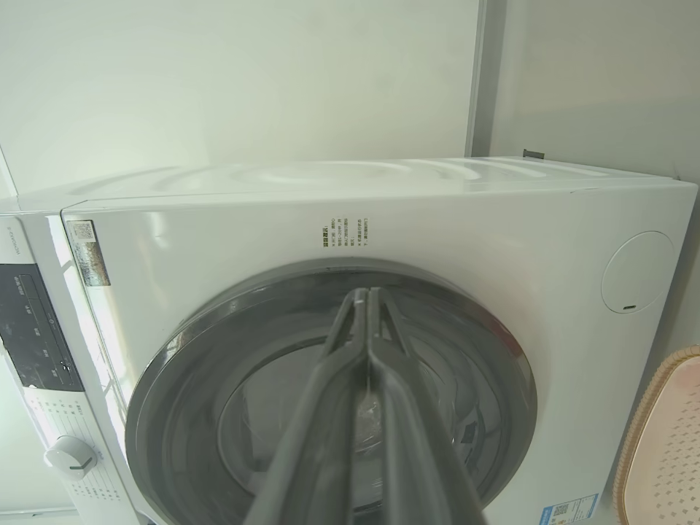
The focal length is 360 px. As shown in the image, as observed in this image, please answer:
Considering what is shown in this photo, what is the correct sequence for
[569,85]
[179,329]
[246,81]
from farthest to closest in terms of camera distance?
1. [246,81]
2. [569,85]
3. [179,329]

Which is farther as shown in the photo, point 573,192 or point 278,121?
point 278,121

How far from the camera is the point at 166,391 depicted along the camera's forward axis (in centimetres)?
40.1

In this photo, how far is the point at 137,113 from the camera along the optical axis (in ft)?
3.02

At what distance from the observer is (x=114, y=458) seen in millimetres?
503

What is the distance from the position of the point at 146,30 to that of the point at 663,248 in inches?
42.77

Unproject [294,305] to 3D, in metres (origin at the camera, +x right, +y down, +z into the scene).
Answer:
(-0.060, 0.048, 0.394)

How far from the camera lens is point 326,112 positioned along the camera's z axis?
3.147ft

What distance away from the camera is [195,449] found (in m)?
0.44

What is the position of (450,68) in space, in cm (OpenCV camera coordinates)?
(26.3, -50.3, 94.7)

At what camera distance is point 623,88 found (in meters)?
0.56

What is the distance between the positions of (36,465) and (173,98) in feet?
3.87

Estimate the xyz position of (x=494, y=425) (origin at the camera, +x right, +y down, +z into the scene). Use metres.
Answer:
(0.193, 0.219, 0.450)

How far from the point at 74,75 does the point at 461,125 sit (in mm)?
946

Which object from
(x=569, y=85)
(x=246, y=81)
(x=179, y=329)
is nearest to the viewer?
(x=179, y=329)

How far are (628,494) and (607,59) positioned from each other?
26.81 inches

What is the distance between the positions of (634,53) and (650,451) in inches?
23.16

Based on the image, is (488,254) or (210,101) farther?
(210,101)

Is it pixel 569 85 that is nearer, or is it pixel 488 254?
pixel 488 254

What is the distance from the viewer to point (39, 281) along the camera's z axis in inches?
16.94

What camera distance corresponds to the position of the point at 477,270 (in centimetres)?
41.9

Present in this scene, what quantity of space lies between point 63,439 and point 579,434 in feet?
2.49

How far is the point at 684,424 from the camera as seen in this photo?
346 mm
